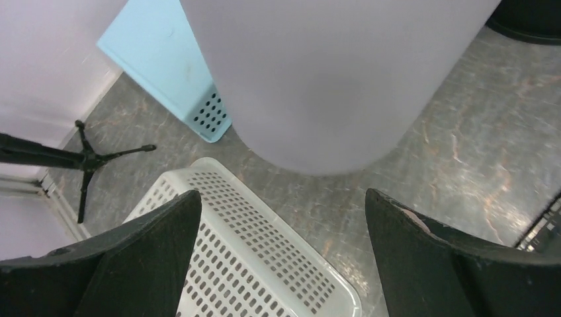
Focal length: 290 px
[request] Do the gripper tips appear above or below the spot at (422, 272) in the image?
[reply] above
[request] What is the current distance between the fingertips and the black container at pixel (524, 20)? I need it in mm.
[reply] 425
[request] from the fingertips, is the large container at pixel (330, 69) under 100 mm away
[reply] yes
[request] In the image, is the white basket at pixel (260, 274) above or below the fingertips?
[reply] below
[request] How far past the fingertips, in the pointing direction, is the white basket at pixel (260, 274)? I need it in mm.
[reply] 21
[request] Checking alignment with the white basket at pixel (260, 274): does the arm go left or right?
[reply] left
